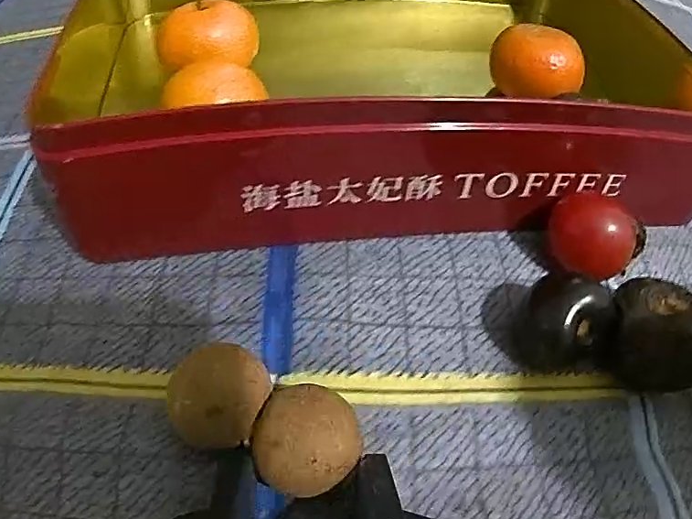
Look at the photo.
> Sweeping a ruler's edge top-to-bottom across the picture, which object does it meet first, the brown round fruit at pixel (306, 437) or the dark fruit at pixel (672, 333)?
the dark fruit
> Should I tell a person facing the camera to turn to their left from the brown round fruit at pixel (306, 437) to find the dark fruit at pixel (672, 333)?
yes
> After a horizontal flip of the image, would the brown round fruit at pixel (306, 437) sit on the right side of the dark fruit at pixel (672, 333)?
yes
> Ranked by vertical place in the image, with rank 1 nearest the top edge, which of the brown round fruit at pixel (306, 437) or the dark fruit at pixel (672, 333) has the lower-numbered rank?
the dark fruit
